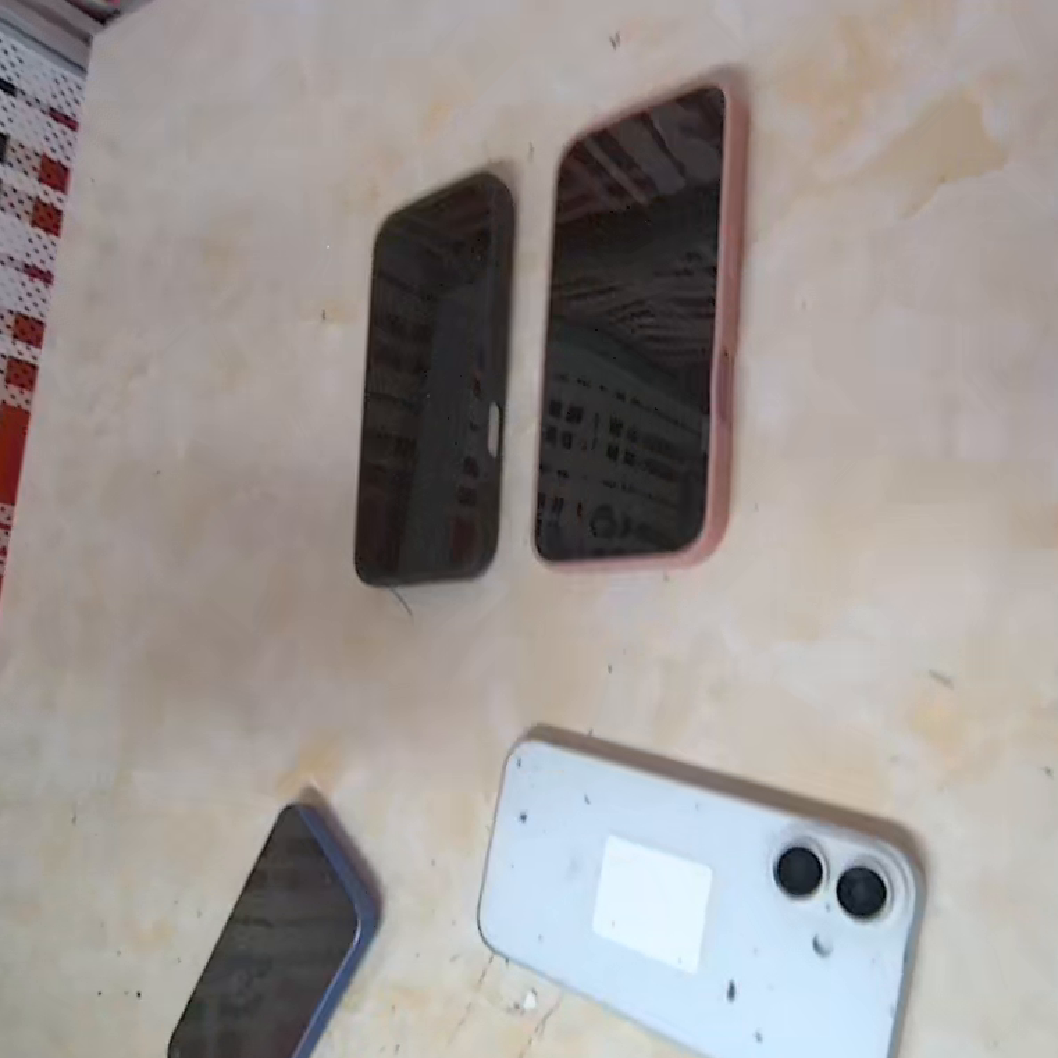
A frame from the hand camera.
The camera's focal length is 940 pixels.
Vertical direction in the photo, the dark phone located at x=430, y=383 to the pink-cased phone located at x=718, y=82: up.
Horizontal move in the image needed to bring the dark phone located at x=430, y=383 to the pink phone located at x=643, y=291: right.
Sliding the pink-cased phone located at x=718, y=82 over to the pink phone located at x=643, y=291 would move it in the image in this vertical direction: down.
